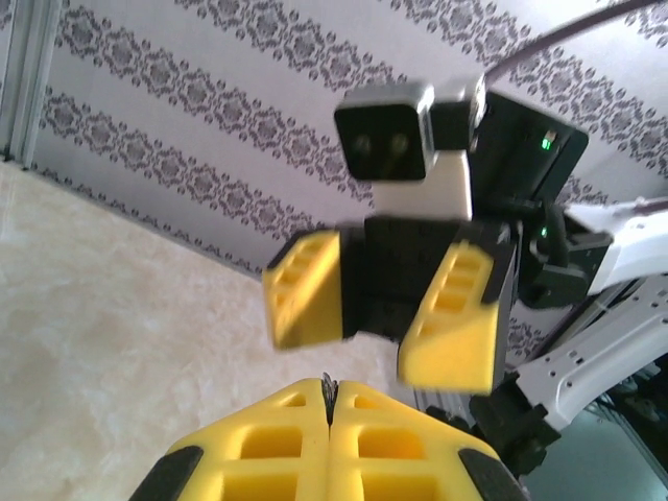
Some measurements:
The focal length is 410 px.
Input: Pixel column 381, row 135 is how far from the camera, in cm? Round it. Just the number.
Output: 19
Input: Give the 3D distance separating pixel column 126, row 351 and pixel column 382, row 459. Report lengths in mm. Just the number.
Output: 440
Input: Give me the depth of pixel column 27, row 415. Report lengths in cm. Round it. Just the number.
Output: 34
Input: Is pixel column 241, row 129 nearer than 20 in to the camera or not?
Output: no
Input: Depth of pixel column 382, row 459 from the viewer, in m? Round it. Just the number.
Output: 0.06
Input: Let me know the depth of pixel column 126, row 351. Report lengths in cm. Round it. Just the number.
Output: 43
